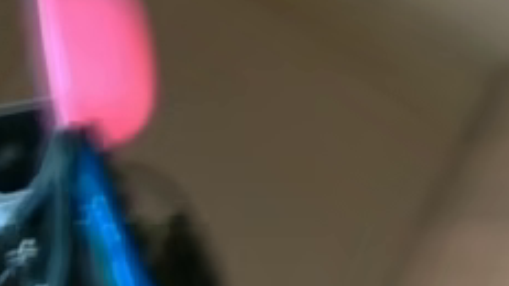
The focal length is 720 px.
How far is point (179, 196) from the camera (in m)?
0.975
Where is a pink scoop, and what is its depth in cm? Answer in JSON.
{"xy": [91, 23], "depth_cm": 24.5}
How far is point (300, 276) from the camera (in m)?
0.984
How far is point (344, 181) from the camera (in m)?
1.020
